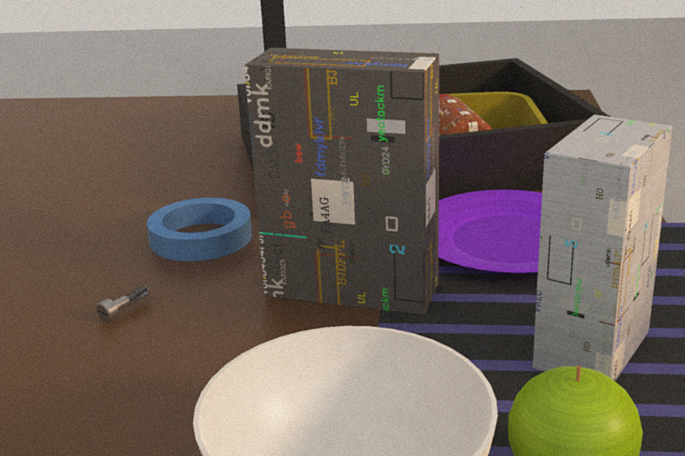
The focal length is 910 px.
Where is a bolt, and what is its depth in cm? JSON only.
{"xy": [113, 308], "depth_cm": 80.2}
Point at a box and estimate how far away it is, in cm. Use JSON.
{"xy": [347, 175], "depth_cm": 76.2}
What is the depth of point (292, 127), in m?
0.76
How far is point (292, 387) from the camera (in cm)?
63.4
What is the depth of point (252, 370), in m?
0.62
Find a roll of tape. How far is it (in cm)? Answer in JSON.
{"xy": [199, 241], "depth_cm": 90.5}
